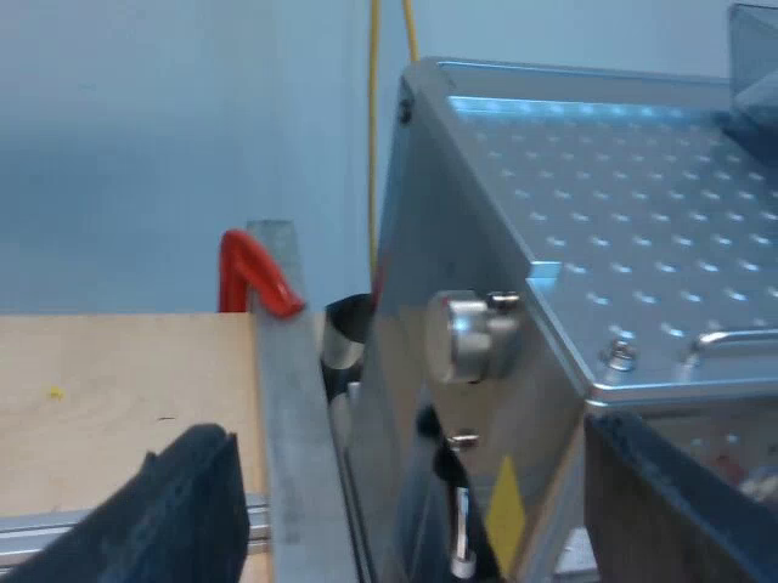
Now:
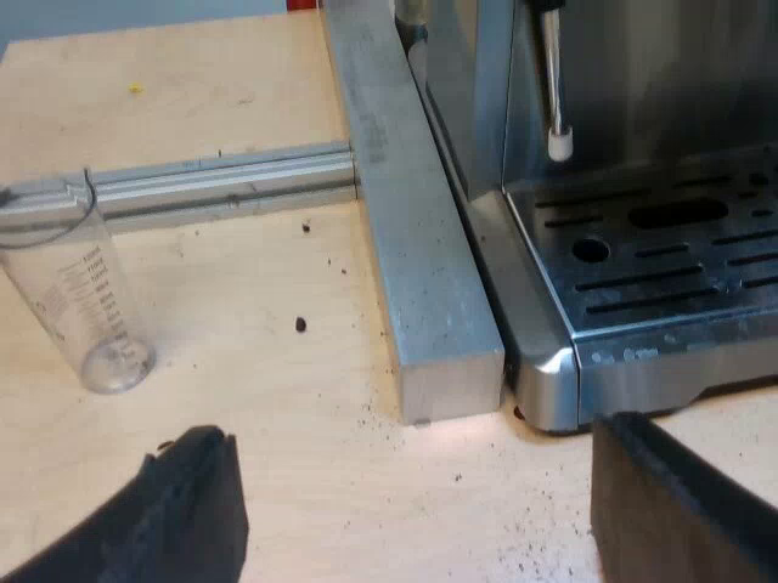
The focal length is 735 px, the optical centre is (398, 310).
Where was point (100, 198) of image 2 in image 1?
[6, 550]
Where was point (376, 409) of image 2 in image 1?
out of view
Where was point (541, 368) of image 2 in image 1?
out of view
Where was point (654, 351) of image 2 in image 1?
out of view
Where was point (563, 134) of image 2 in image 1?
[467, 560]
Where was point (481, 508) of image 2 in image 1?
out of view
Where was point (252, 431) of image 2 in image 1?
out of view
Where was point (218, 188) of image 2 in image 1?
hidden
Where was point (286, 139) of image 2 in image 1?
hidden
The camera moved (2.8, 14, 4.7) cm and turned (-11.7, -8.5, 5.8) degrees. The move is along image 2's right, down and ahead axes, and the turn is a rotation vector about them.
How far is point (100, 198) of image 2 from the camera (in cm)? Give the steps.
Match in image 1: (6, 550)
Lens distortion: small
Corrected for the turn = (6, 550) rotated by (11.7, 8.5, -5.8) degrees = (167, 412)
Parallax in y = 412 - 198 = 214 px
Pixels from centre = 412 - 310 = 102 px
Depth = (focal length · move down - pixels from centre · move ahead) / parallax = (735 · 14 - 102 · 4.7) / 214 = (10290 - 479.4) / 214 = 9810.6 / 214 = 45.8 cm
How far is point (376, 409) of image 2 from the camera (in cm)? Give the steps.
Match in image 1: out of view, so can't triangulate
Depth by eye ≈ 38.4 cm
